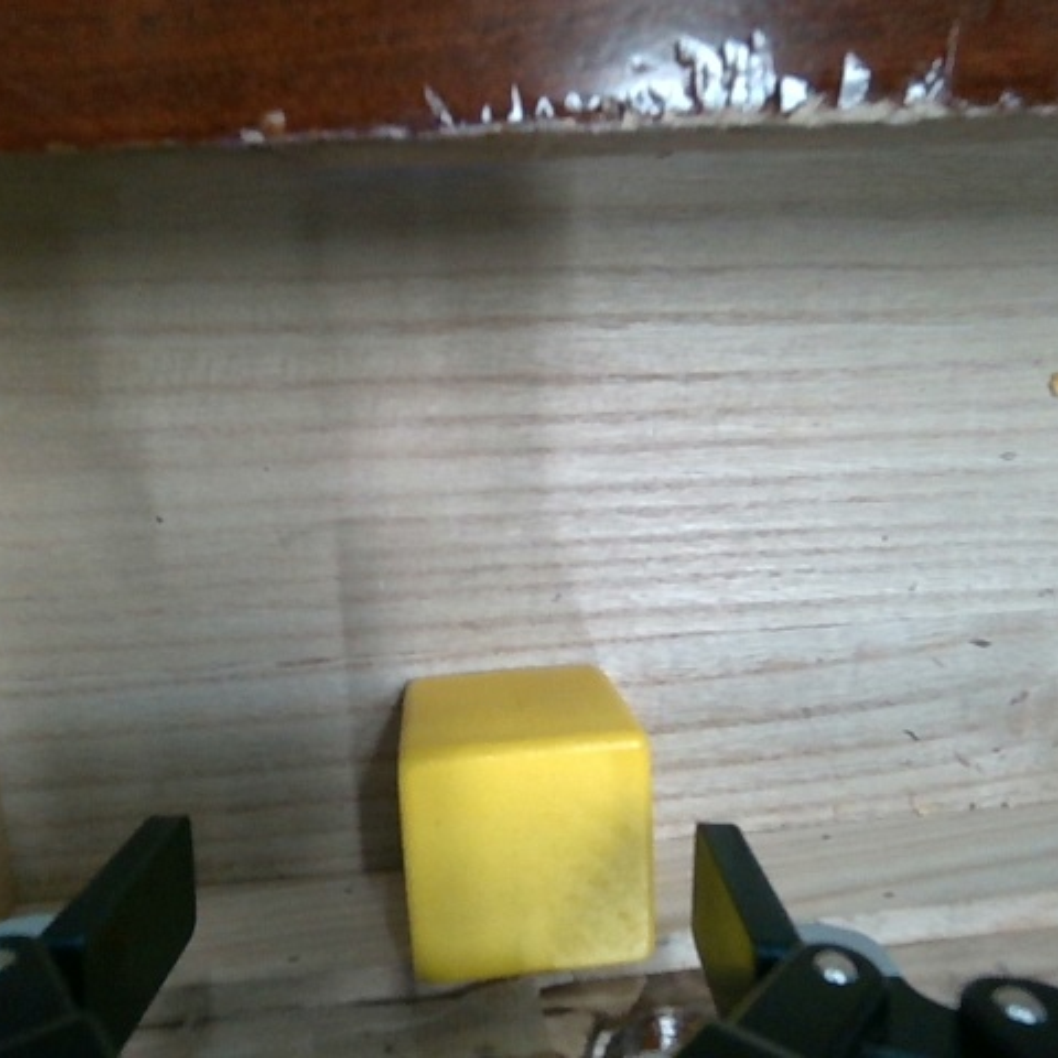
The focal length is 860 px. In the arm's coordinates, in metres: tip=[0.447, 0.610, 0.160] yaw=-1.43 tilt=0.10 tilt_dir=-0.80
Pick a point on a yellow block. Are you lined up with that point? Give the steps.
Yellow block: at (525, 765)
Spot straight below the gripper: (451, 841)
Error right in the picture ≈ 0.014 m
Error up in the picture ≈ 0.015 m
Picture right, in the arm's axes = (cos(yaw), sin(yaw)) = (cos(-1.43), sin(-1.43)) = (0.140, -0.990)
Picture up, in the arm's axes = (-sin(yaw), cos(yaw)) = (0.990, 0.140)
Move = error right × picture right + error up × picture up = 0.014 × (0.140, -0.990) + 0.015 × (0.990, 0.140) = (0.017, -0.012) m
Target = tip + move = (0.447, 0.610) + (0.017, -0.012) = (0.464, 0.598) m
Length of the move = √(0.017² + (-0.012)²) = 0.021 m
Lined up (within 0.02 m)? 0.021 ≥ 0.02, so no
